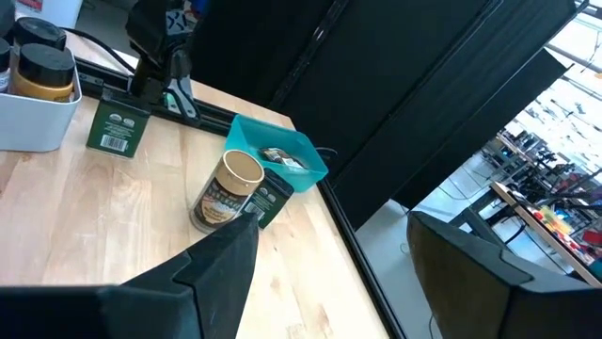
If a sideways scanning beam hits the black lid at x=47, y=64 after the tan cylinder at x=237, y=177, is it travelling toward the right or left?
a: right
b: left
b: left

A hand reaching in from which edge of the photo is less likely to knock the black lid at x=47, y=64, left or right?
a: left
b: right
b: right

